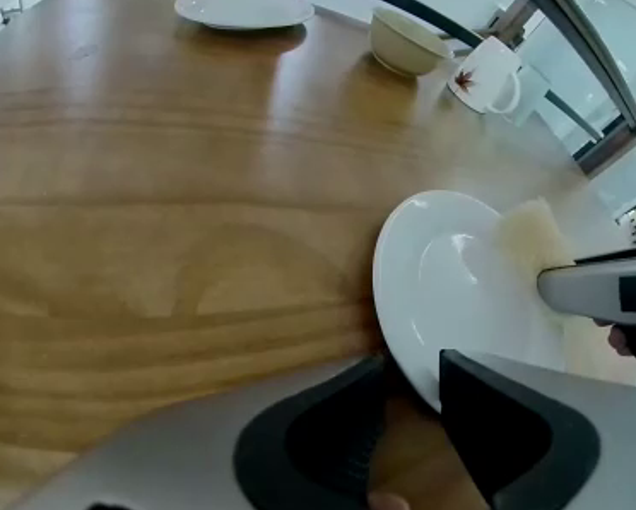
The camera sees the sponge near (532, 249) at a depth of 13.1 centimetres.
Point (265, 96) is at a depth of 17.1 centimetres.
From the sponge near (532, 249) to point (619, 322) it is 7.4 centimetres.
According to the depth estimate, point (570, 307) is 10.1 centimetres from the camera.
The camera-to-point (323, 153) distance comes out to 16.0 centimetres.
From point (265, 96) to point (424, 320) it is 17.9 centimetres.
